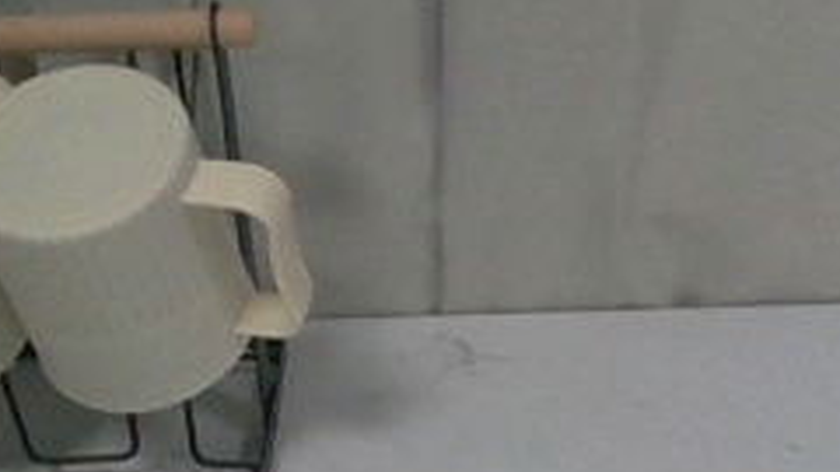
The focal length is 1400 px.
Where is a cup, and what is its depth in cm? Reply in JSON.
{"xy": [92, 197], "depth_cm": 41.9}
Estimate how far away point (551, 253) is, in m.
0.626
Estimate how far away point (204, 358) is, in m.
0.481
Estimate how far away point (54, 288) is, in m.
0.431
